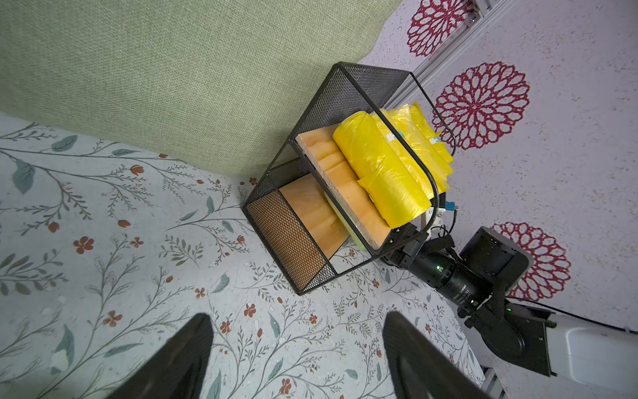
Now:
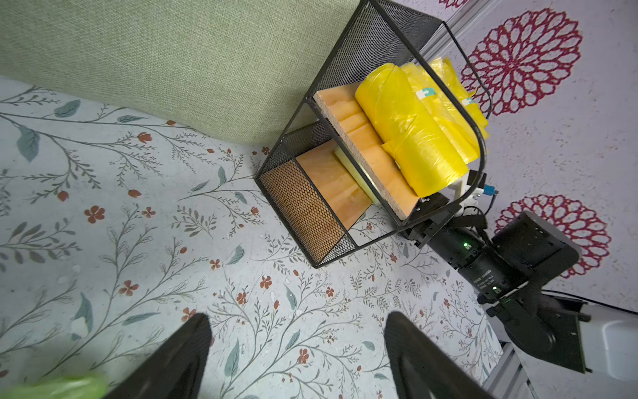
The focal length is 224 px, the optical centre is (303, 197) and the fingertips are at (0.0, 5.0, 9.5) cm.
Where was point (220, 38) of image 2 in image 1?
[213, 89]
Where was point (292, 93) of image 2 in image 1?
[277, 133]
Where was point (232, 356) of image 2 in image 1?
[213, 387]
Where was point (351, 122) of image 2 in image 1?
[328, 161]
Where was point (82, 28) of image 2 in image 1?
[89, 79]
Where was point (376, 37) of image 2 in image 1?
[350, 90]
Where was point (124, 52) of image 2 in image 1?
[125, 99]
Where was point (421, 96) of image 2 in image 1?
[390, 138]
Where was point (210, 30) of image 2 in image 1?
[204, 83]
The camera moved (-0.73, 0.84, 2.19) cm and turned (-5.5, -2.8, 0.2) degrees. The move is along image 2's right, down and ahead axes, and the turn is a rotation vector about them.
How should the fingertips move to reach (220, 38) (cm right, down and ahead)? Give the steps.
Match in image 1: (213, 89)
Lens distortion: small, but non-square pixels can throw off triangulation
Estimated depth ≈ 20.1 cm
Right of the camera ≈ -7.4 cm
Down from the camera ≈ -13.4 cm
Offset = (right, down, depth) − fingertips = (-7.4, -13.4, 20.1) − (0.0, 5.0, 9.5) = (-7.4, -18.4, 10.6) cm
If I closed now, would that point be between the fingertips? no
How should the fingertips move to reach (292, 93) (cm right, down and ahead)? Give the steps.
Match in image 1: (277, 133)
Lens distortion: small, but non-square pixels can throw off triangulation
Estimated depth ≈ 27.0 cm
Right of the camera ≈ -1.4 cm
Down from the camera ≈ -11.8 cm
Offset = (right, down, depth) − fingertips = (-1.4, -11.8, 27.0) − (0.0, 5.0, 9.5) = (-1.4, -16.8, 17.5) cm
If I closed now, would that point be between the fingertips? no
